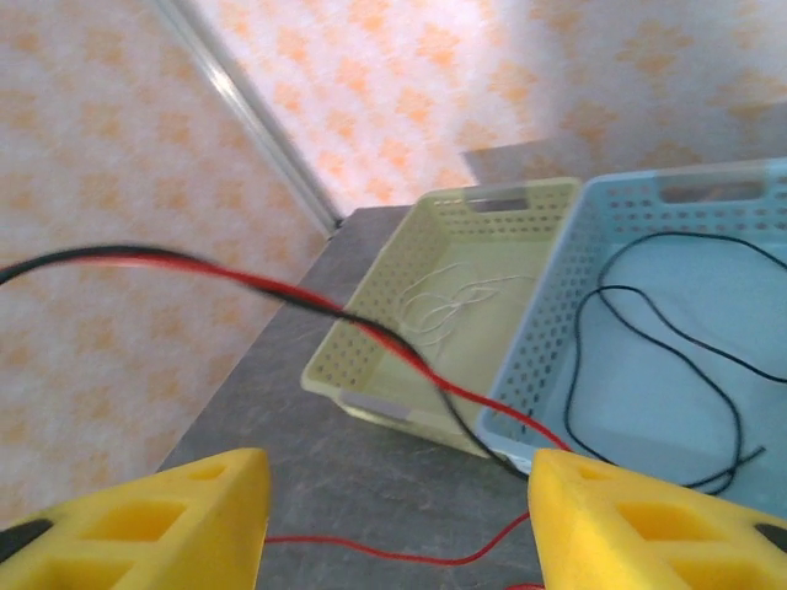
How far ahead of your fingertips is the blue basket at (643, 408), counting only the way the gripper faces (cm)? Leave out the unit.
23
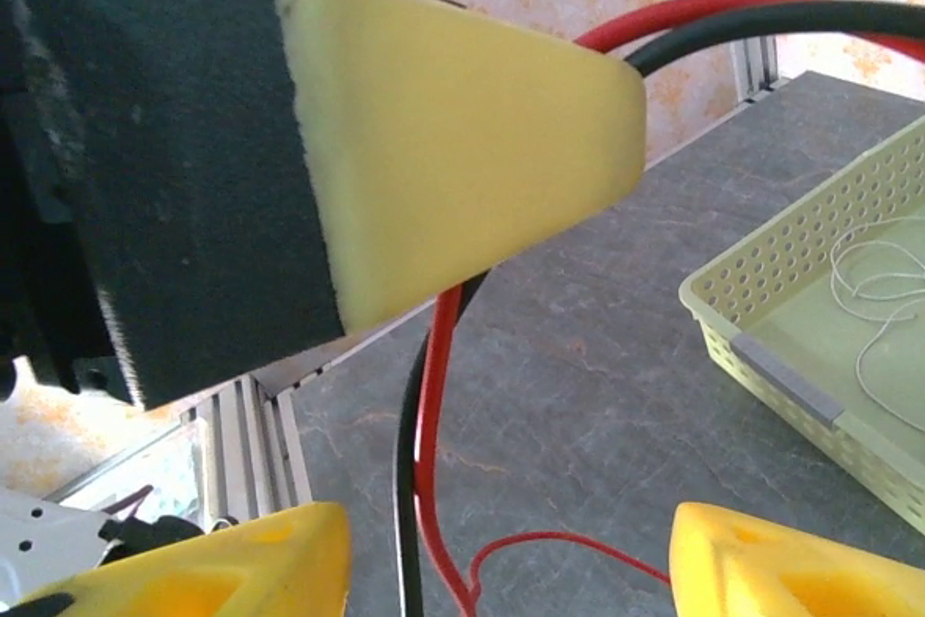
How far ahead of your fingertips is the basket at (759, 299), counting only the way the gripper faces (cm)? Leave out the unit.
36
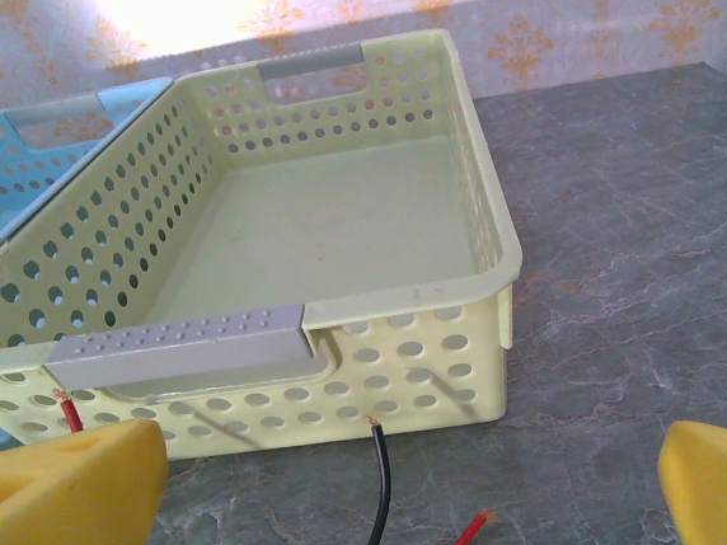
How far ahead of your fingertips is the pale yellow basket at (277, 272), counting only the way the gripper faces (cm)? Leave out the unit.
19
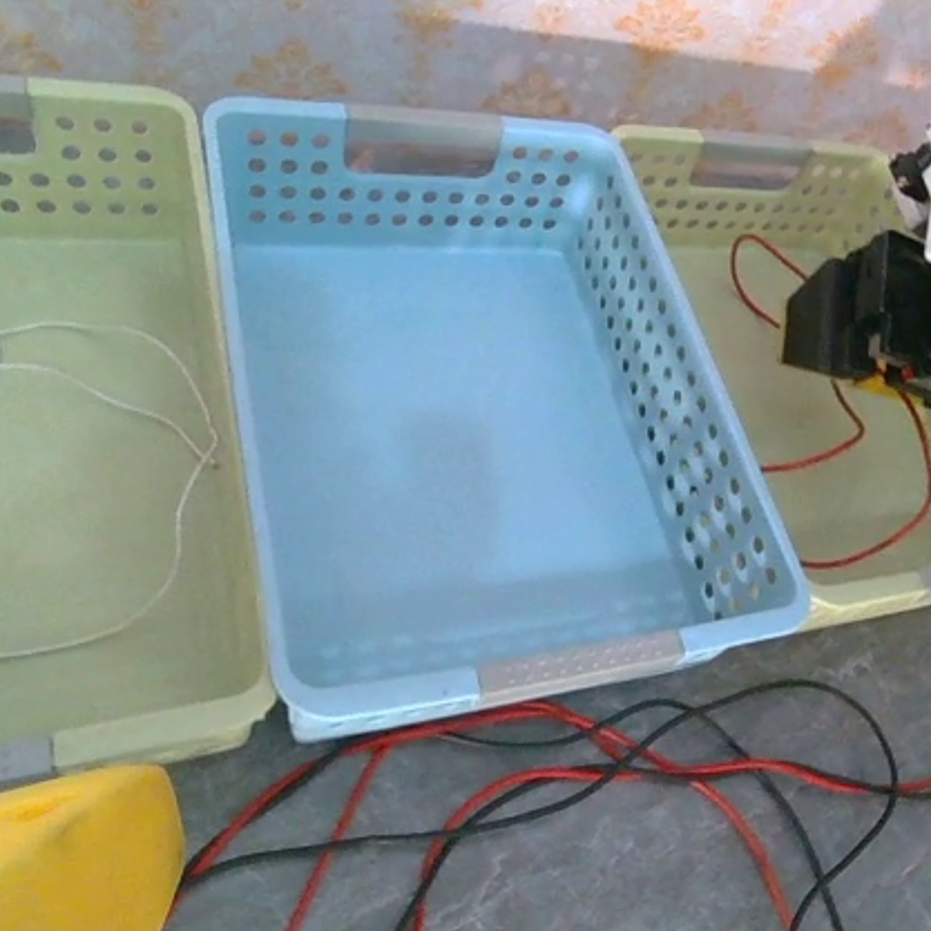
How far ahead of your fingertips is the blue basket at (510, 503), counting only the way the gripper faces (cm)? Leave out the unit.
31
